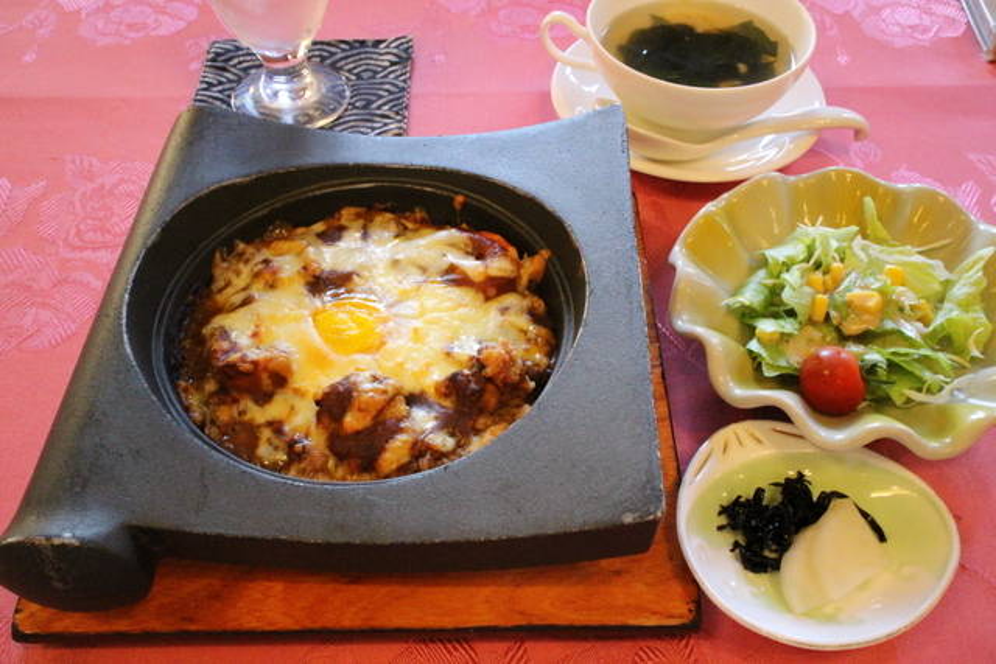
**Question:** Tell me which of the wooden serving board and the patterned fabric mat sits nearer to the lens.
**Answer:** the wooden serving board

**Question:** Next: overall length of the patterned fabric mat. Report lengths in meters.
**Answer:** 0.109 m

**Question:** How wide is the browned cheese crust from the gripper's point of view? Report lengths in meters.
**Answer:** 0.136 m

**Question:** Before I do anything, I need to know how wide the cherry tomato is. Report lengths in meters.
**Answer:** 0.026 m

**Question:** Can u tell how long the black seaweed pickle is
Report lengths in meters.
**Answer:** 0.051 m

